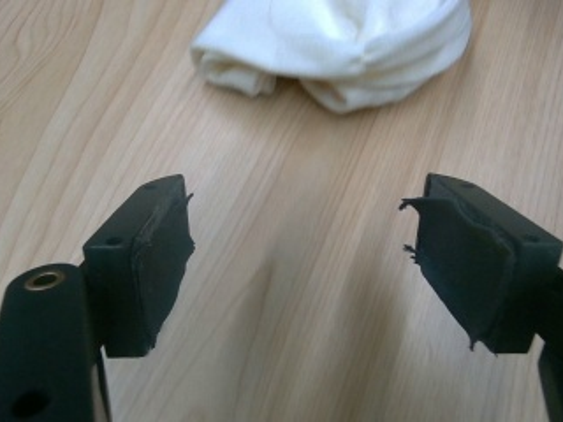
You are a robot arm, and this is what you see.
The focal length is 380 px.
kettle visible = N
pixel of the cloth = (347, 44)
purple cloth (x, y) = Can't see any purple cloth
